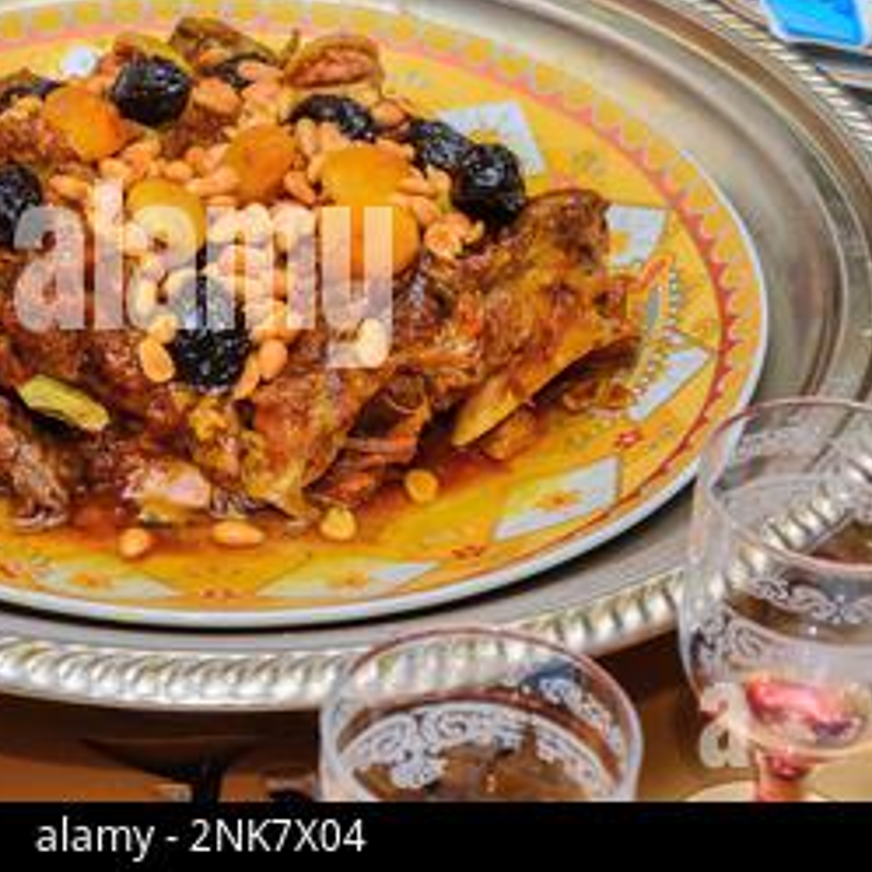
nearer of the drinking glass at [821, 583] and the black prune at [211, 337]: the drinking glass
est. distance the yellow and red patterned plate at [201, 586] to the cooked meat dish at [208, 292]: 4 inches
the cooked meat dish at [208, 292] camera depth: 41 inches
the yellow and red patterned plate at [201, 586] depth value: 39 inches
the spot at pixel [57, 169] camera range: 43 inches
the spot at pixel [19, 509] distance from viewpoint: 41 inches
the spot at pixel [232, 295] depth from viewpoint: 41 inches
